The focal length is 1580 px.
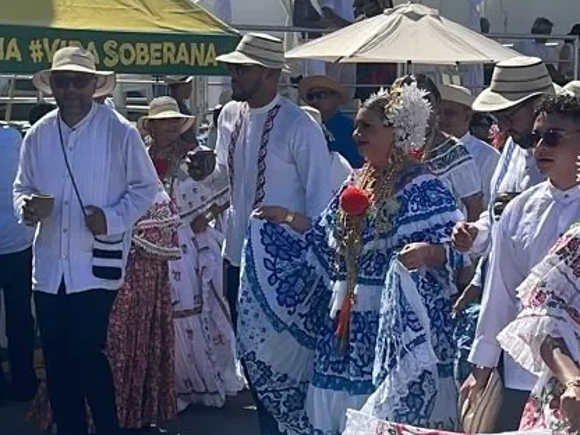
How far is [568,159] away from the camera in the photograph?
17.0 feet

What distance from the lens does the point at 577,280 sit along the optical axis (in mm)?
4547

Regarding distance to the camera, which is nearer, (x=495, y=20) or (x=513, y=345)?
(x=513, y=345)

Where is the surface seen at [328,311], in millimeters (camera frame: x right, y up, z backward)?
(164, -403, -6768)

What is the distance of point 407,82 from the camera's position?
6598 millimetres

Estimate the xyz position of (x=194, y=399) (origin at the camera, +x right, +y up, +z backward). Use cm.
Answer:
(-55, -105, -912)

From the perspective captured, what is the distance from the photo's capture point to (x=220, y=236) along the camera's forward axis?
964 centimetres

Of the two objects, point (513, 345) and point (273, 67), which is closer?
point (513, 345)

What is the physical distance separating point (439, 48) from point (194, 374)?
2.90m

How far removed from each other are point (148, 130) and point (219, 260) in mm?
896

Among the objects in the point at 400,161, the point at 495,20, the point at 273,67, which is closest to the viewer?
the point at 400,161

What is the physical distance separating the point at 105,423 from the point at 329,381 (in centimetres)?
137

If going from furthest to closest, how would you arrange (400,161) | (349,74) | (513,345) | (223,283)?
(349,74), (223,283), (400,161), (513,345)

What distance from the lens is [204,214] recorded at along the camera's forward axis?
30.1 feet

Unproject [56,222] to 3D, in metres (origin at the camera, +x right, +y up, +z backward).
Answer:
(-1.07, -0.02, -7.22)

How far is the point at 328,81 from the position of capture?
866cm

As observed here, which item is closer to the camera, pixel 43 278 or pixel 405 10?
pixel 43 278

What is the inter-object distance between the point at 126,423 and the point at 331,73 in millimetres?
6371

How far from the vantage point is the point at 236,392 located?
9.35 m

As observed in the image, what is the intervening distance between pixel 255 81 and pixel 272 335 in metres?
1.23

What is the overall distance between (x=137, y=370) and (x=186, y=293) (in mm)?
948

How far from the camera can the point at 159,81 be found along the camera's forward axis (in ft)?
42.8

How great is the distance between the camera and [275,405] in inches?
275
